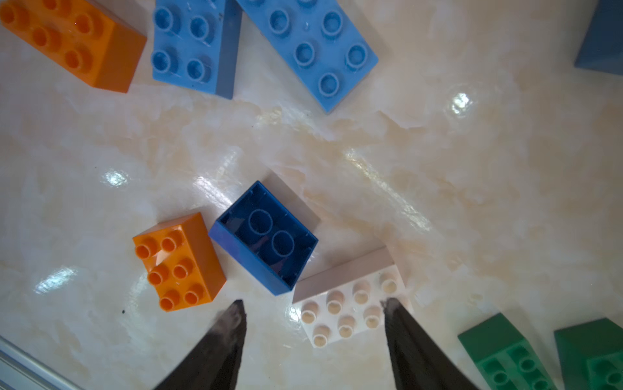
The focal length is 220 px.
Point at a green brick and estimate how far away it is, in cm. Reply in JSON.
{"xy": [505, 358], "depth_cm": 12.8}
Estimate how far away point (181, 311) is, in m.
0.155
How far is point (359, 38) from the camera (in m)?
0.096
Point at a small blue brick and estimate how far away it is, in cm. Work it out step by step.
Location: (256, 230)
Edge pixels: (231, 206), (300, 274)
Size in pixels = √((300 − 231)² + (274 − 206)²) = 97 px
Physical size ≈ 4.8 cm
Distance = focal length × physical size / size in pixels = 220 × 4.8 / 97 = 10.9 cm
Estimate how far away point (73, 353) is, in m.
0.169
